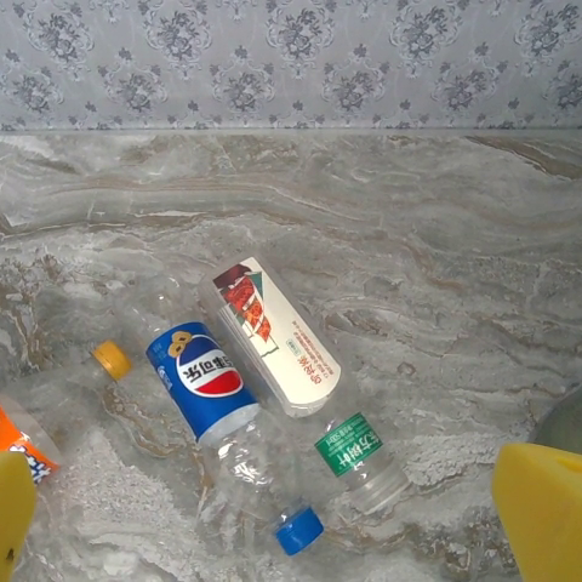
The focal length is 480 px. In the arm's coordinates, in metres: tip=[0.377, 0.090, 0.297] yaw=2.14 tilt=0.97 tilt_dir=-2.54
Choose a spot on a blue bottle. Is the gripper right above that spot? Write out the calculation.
Blue bottle: pixel (201, 383)
Spot straight below the gripper: (281, 536)
Gap right in the image: about -0.051 m
Gap up in the image: about 0.094 m
Image right, in the arm's axes = (cos(yaw), sin(yaw)) = (cos(2.14), sin(2.14)) = (-0.539, 0.842)
Image up, in the arm's axes = (-sin(yaw), cos(yaw)) = (-0.842, -0.539)
Move = gap right * image right + gap up * image up = -0.051 * (-0.539, 0.842) + 0.094 * (-0.842, -0.539) = (-0.052, -0.094) m
Target = tip + move = (0.377, 0.090) + (-0.052, -0.094) = (0.325, -0.004) m
Distance to move = sqrt((-0.052)^2 + (-0.094)^2) = 0.107 m
Lined up (within 0.02 m)? 0.107 >= 0.02, so no
